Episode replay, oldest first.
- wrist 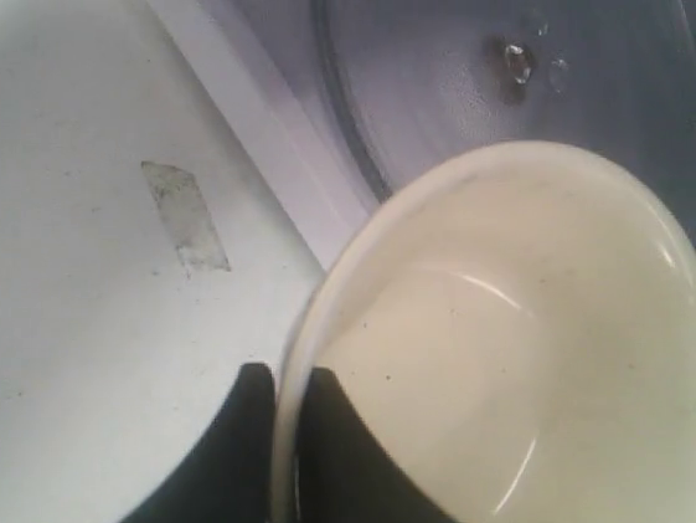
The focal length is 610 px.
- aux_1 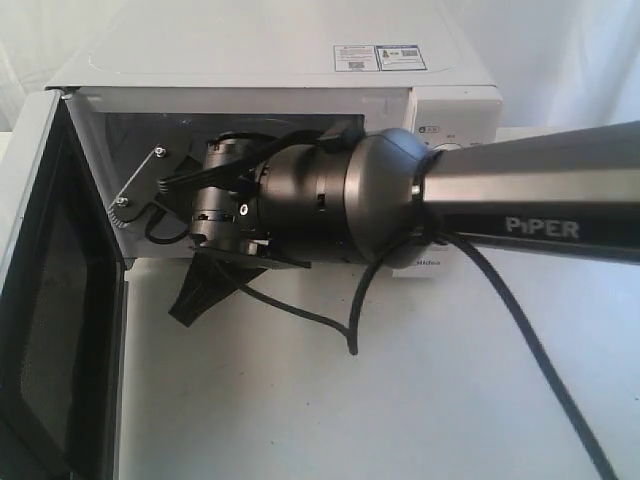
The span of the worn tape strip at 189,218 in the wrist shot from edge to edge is 1.9 centimeters.
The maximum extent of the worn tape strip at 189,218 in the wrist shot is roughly 4.7 centimeters.
